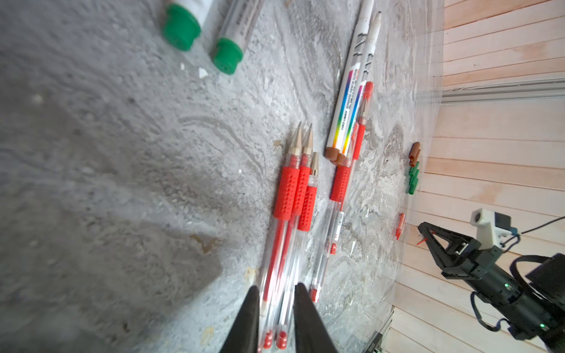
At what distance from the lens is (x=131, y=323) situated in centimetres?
7.1

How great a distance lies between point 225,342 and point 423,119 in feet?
1.833

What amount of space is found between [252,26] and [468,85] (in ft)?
2.802

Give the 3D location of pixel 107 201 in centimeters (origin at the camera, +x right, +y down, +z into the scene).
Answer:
(-5.2, 0.6, 6.1)

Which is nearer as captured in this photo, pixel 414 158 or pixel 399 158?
pixel 399 158

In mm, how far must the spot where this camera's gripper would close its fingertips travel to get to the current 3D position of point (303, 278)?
74

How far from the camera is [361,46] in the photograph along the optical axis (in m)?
0.148

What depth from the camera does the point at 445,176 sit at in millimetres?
662

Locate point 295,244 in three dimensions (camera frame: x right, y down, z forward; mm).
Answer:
(12, 41, 137)

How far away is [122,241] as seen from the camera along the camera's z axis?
0.214 feet

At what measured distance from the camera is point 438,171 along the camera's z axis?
674mm

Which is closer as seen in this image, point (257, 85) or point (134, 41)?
point (134, 41)

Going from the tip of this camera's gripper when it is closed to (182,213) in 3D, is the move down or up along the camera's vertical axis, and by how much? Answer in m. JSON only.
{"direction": "up", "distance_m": 0.038}

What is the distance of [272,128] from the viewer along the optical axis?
10.7cm

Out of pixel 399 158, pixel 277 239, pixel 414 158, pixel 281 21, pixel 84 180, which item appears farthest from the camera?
pixel 414 158

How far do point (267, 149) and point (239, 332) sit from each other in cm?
7.5

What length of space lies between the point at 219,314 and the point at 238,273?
20mm

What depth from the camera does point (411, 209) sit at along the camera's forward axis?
0.568m

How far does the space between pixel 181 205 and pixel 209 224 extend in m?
0.016

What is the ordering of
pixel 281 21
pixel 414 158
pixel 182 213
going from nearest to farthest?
1. pixel 182 213
2. pixel 281 21
3. pixel 414 158

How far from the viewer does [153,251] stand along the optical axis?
0.073 m

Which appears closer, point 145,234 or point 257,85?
point 145,234

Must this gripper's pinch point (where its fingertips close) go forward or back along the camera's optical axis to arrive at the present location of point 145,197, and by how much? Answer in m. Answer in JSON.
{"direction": "back", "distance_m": 0.027}

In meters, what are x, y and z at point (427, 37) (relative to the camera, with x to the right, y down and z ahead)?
(0.259, -0.231, 0.341)

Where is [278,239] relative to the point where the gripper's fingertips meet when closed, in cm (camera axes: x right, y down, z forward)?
(0.1, -1.7, 2.5)

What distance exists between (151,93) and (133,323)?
0.076 meters

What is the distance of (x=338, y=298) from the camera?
23.3 cm
